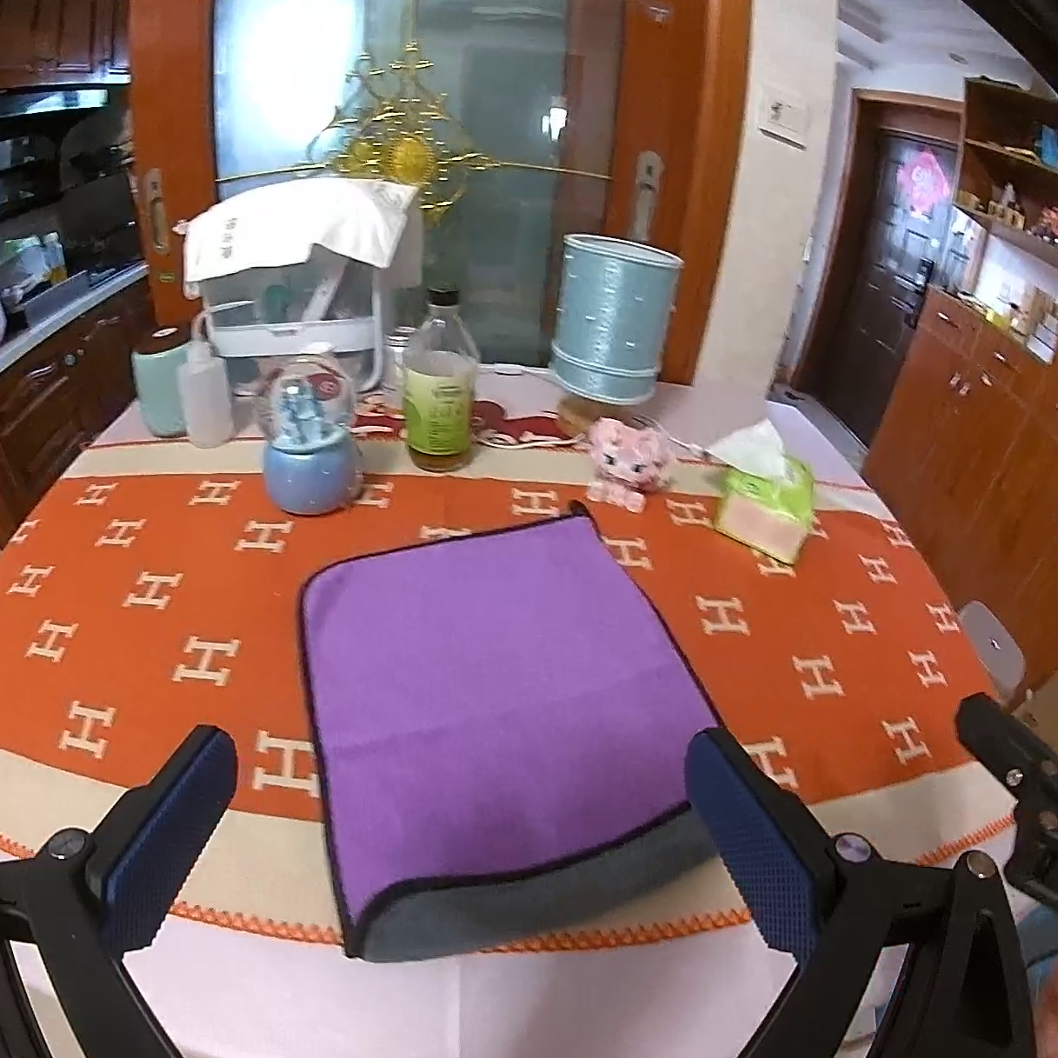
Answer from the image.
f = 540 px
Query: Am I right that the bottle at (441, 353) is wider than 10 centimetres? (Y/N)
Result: N.
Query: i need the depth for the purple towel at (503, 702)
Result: 37 centimetres.
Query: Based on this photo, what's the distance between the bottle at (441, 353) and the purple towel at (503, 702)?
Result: 33 centimetres.
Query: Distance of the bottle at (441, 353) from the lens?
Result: 49 centimetres.
